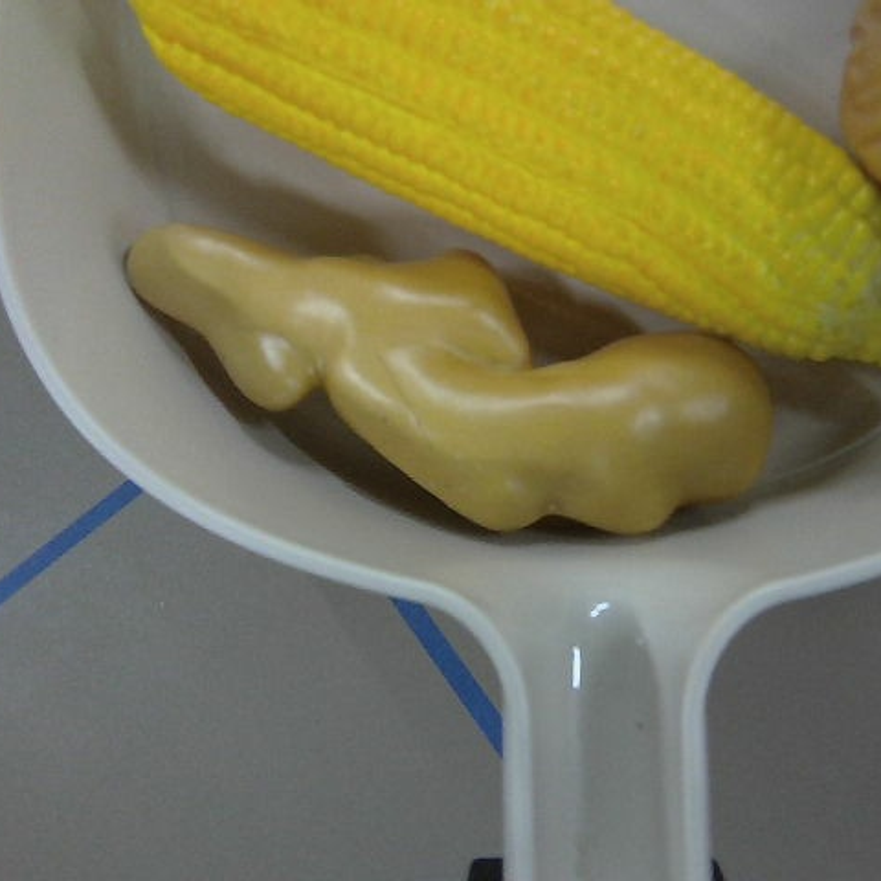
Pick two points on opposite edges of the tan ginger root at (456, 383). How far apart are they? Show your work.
Physical size ≈ 13.4 cm
Endpoints: (127, 269), (748, 484)
Apparent size = sqrt((748 - 127)^2 + (484 - 269)^2) = 657 px
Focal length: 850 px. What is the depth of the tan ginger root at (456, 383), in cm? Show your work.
Distance = focal length * physical size / apparent size = 850 * 13.4 / 657 = 17.3 cm
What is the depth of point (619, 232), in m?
0.159
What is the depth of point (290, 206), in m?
0.195
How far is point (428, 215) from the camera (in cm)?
19.2
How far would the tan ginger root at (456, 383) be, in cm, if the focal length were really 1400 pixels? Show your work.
Distance = focal length * physical size / apparent size = 1400 * 13.4 / 657 = 28.6 cm
